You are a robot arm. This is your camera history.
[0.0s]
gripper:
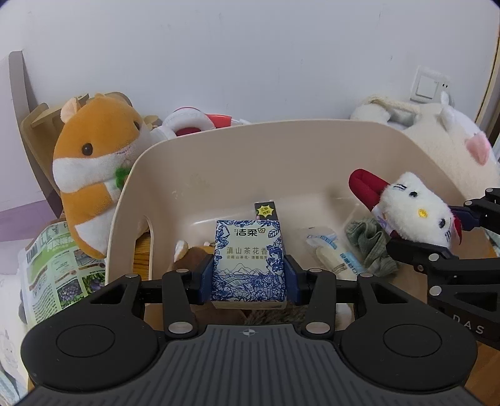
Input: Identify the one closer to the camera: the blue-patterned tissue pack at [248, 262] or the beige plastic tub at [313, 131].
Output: the blue-patterned tissue pack
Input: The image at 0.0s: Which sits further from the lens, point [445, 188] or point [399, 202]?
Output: point [445, 188]
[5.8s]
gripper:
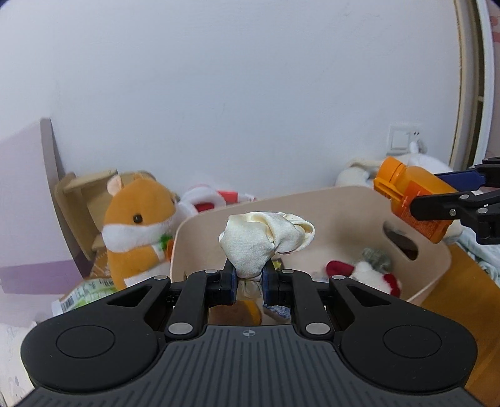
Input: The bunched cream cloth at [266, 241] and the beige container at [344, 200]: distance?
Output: 10.4 inches
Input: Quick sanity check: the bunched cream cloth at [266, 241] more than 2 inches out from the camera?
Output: yes
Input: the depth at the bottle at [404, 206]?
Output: 6.1 inches
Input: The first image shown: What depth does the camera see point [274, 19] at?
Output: 11.0 inches
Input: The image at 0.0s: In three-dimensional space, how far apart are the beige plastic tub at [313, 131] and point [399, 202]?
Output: 5.2 inches
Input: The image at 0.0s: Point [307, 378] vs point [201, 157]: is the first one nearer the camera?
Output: yes
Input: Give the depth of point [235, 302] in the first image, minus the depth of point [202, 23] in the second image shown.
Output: -7.8 inches
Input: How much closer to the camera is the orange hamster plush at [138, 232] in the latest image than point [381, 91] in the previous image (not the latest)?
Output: 5.7 inches
